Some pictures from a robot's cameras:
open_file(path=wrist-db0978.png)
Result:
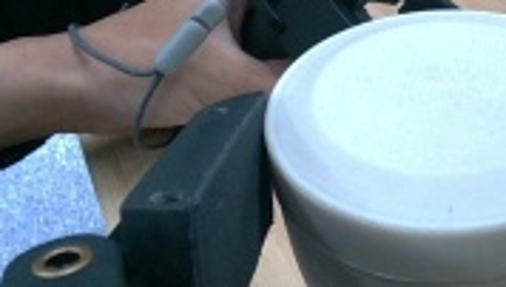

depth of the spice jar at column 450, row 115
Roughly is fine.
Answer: 3 inches
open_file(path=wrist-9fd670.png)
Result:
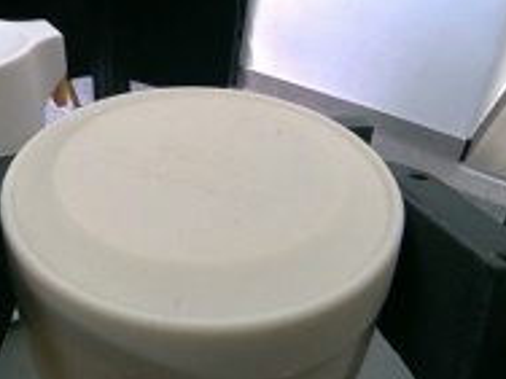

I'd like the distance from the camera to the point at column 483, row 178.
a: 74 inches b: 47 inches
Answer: a: 74 inches
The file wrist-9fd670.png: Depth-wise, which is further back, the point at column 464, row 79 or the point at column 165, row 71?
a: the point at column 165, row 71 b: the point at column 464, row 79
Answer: b: the point at column 464, row 79
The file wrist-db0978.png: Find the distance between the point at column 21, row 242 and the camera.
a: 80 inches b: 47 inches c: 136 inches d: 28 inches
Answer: b: 47 inches
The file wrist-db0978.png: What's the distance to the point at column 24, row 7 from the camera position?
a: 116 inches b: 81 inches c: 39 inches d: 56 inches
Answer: c: 39 inches
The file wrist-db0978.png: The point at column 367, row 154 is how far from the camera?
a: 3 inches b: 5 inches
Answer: a: 3 inches
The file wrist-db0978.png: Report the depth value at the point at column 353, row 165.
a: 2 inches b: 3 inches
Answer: b: 3 inches
